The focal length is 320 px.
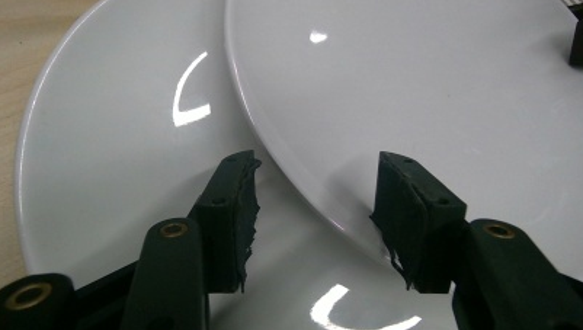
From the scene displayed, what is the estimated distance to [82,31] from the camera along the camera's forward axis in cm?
9.8

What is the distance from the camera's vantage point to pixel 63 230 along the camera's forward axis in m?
0.085

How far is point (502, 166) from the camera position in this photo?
144 mm

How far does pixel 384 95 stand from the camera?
145 mm

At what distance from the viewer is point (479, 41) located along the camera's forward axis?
174mm

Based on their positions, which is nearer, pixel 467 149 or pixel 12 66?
pixel 12 66

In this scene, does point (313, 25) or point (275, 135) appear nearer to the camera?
point (275, 135)

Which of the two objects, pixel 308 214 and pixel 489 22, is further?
pixel 489 22

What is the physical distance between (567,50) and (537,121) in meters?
0.051

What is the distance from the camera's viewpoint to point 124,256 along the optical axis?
88mm

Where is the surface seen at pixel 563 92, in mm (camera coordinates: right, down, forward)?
(143, -38, 165)

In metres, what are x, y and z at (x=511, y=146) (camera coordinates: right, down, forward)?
(0.106, -0.009, 0.152)

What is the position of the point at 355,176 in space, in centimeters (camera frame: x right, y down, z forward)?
(2.3, 0.4, 11.4)

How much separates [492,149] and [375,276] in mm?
95

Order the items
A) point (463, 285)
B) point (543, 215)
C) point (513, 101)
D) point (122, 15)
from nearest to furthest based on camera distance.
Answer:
1. point (463, 285)
2. point (122, 15)
3. point (543, 215)
4. point (513, 101)

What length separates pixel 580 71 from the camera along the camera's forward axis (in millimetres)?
168

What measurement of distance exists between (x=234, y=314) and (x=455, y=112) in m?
0.135

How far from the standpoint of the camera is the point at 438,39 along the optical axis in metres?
0.169

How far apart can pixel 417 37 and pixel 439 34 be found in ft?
0.049

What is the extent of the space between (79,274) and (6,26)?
0.105m

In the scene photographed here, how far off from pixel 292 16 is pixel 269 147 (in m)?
0.066

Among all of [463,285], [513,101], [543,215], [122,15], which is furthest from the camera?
[513,101]

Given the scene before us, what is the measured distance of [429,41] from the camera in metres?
0.167
